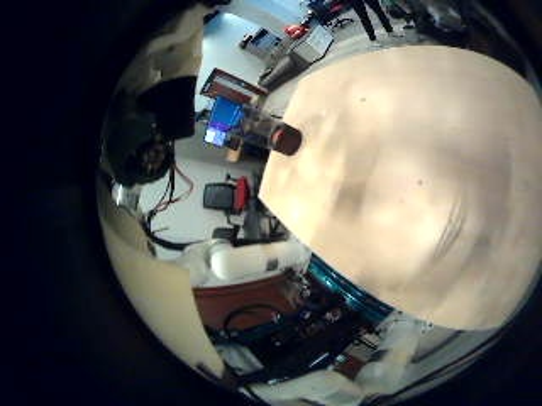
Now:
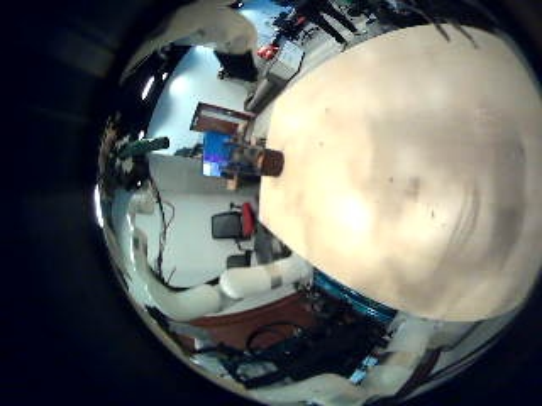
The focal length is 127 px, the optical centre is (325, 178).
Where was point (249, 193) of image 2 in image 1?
[248, 168]
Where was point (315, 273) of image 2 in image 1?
[312, 260]
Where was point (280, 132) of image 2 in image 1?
[299, 112]
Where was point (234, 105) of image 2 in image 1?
[249, 78]
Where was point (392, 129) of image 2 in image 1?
[426, 134]
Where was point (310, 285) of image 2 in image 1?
[303, 272]
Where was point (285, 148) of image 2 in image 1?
[302, 128]
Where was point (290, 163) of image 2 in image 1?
[304, 144]
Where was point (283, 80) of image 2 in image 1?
[306, 62]
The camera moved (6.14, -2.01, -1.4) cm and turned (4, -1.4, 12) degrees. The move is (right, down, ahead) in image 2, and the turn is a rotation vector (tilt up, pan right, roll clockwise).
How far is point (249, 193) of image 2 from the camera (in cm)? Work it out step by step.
Match in image 1: (248, 168)
Lens distortion: too large to triangulate
Depth ≈ 255.4 cm
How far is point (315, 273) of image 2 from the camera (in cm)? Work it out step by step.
Match in image 1: (312, 260)
Lens distortion: too large to triangulate
Depth ≈ 40.6 cm
